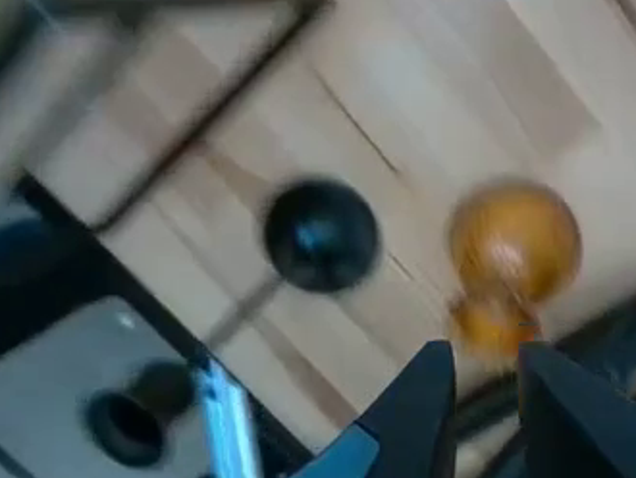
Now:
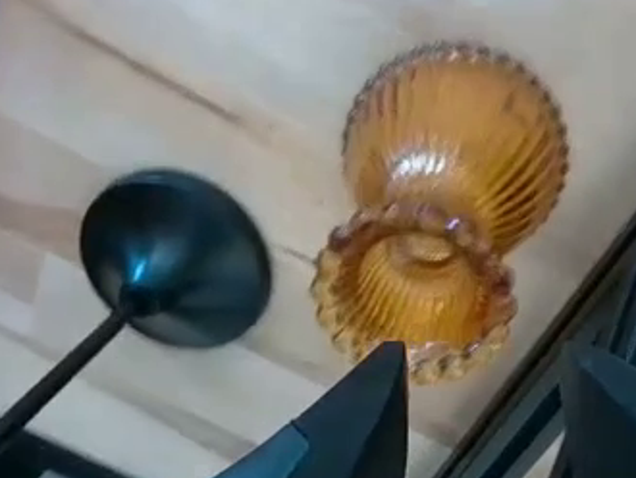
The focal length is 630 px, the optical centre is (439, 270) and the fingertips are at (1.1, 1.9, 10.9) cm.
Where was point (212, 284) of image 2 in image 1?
[345, 262]
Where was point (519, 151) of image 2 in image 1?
[549, 249]
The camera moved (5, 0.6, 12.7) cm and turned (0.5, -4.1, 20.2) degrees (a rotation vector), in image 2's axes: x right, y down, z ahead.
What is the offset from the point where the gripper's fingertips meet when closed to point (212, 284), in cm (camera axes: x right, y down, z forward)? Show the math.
Match in image 1: (345, 262)
Lens distortion: small
With the camera's turn undone = (345, 262) rotated by (-0.5, 4.1, -20.2) degrees = (394, 292)
Parallax in x = 394 - 212 = 182 px
Pixels from centre = 394 - 439 = -45 px
Depth = (focal length * move right - pixels from centre * move ahead) / parallax = (630 * 5 - (-45) * 12.7) / 182 = (3150 - (-571.5)) / 182 = 3721.5 / 182 = 20.4 cm
Right of the camera = (x - centre x) * depth / focal length = (212 - 439) * 20.4 / 630 = -7.4 cm
Down from the camera = (y - centre y) * depth / focal length = (284 - 270) * 20.4 / 630 = 0.5 cm
From the fingertips = (right, down, depth) - fingertips = (-7.4, 0.5, 20.4) - (1.1, 1.9, 10.9) = (-8.5, -1.4, 9.5) cm
Between the fingers? no
